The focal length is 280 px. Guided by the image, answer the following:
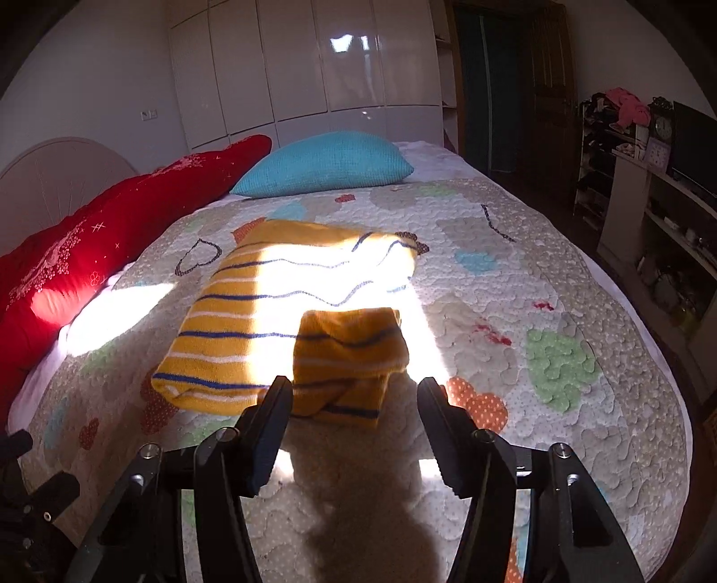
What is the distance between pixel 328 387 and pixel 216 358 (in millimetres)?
89

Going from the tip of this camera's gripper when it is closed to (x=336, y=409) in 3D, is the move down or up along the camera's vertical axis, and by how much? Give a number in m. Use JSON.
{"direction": "down", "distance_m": 0.034}

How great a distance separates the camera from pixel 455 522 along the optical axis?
0.412 feet

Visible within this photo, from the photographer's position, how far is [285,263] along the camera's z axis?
26.3 centimetres

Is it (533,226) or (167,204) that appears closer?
(533,226)

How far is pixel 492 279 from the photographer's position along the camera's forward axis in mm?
298

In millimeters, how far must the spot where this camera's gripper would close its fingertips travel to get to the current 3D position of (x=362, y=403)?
61

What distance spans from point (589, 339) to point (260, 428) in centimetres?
30.2

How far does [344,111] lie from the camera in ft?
5.531

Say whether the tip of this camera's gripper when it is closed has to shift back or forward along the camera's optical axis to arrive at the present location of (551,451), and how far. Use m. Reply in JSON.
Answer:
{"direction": "back", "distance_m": 0.070}

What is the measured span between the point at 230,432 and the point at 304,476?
0.120 meters

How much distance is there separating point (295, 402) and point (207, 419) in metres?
0.094

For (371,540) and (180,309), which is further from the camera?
(180,309)

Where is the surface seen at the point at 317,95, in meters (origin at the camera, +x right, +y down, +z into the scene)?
(-0.277, -1.604, 1.599)

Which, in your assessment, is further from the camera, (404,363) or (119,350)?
(119,350)

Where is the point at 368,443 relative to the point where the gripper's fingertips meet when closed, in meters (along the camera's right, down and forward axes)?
(0.009, 0.059, 0.050)

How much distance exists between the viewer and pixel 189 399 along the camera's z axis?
0.195 metres

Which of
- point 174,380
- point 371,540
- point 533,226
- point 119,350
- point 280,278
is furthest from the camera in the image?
point 533,226

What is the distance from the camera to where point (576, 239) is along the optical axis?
53.74 inches

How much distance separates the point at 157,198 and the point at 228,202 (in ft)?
0.722

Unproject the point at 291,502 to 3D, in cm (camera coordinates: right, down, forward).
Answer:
(-4.2, 13.0, 14.9)

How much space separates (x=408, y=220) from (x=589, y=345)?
1.107 ft

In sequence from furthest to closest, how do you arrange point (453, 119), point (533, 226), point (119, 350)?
1. point (453, 119)
2. point (533, 226)
3. point (119, 350)

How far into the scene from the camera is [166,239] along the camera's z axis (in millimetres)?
562

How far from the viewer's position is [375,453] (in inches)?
6.81

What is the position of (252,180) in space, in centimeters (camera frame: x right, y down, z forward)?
(-24.9, -31.4, 58.9)

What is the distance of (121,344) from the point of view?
299 millimetres
